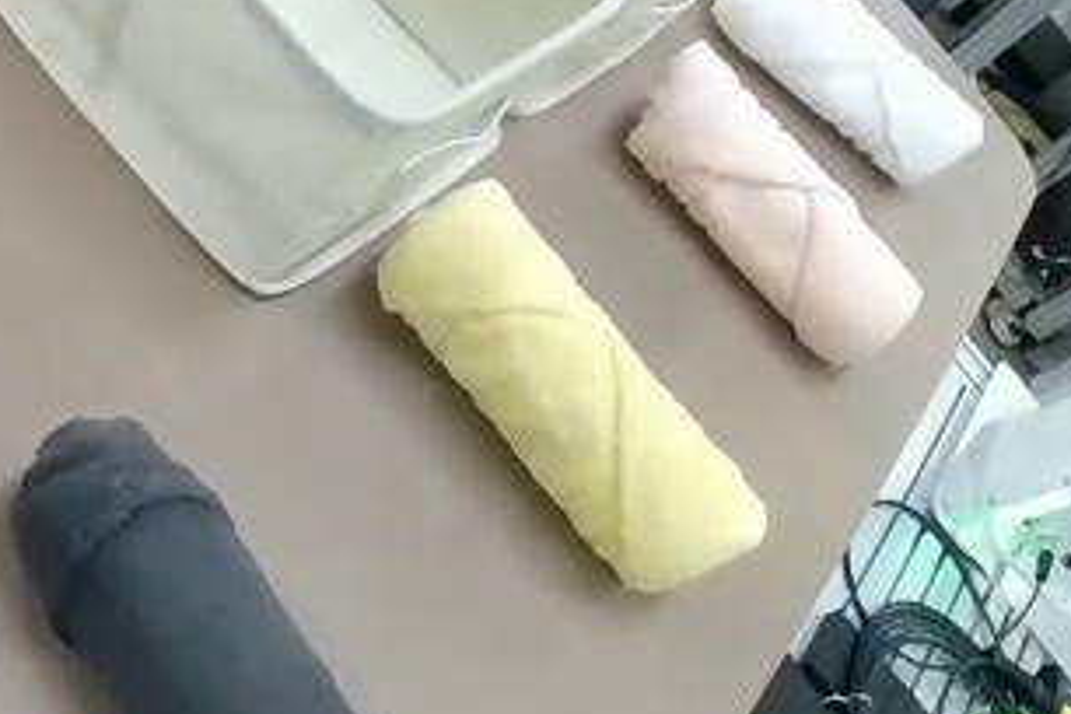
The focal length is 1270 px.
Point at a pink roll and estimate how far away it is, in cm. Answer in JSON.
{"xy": [708, 141], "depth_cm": 74.3}
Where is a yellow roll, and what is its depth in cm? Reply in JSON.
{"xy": [645, 488], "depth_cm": 59.0}
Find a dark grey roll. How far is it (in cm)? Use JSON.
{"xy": [148, 579], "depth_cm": 44.4}
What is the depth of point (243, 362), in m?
0.58
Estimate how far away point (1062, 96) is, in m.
2.69
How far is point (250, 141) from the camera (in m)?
0.53
